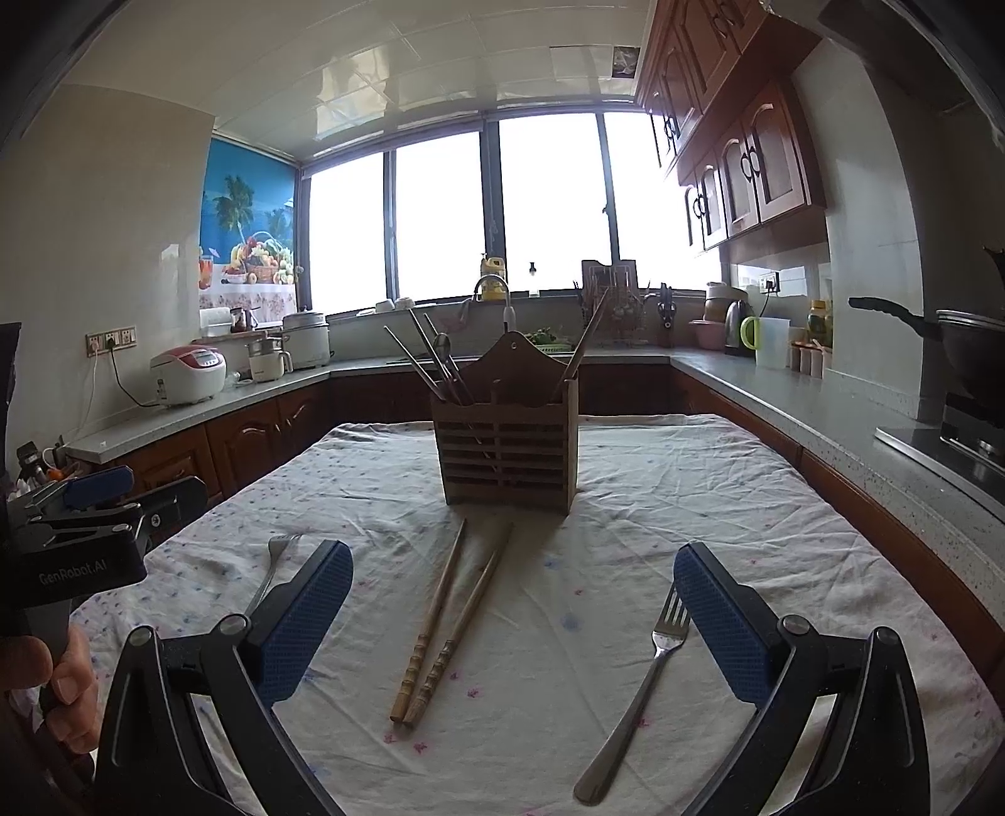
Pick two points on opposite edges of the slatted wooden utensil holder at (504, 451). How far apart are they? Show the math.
Physical size ≈ 19.1 cm
Edge pixels: (503, 504), (506, 335)
Apparent size = √((506 - 503)² + (504 - 335)²) = 169 px
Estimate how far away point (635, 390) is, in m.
1.388
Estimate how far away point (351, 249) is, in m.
2.171
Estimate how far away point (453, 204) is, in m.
2.015
